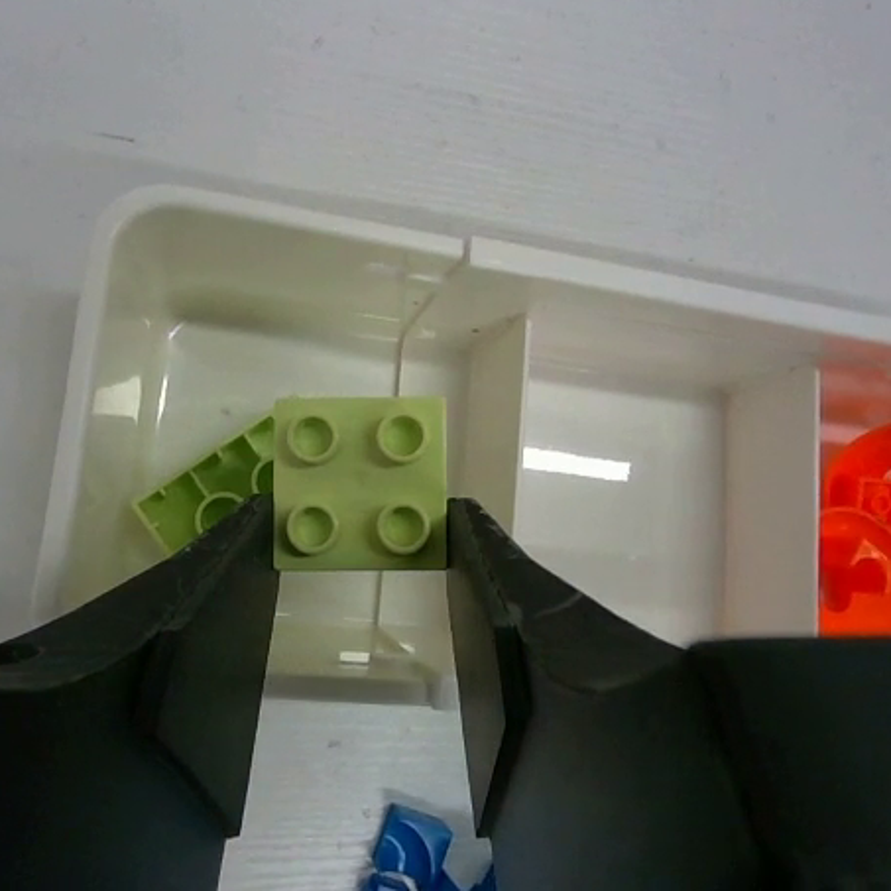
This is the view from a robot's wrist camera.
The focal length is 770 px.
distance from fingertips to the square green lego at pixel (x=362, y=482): 1 cm.
